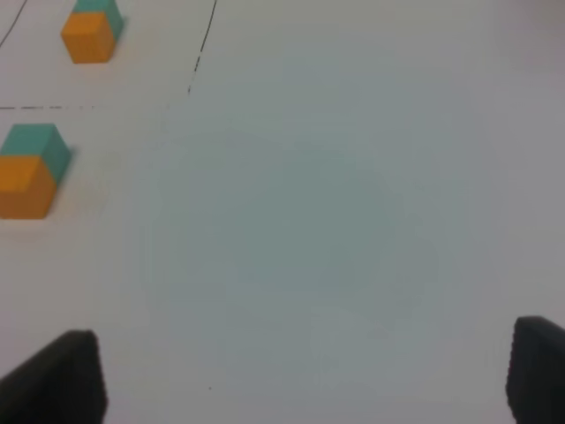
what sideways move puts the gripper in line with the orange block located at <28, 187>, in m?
0.217 left
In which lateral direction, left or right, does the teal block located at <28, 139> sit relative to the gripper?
left
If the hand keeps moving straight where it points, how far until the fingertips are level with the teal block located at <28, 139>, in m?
0.373
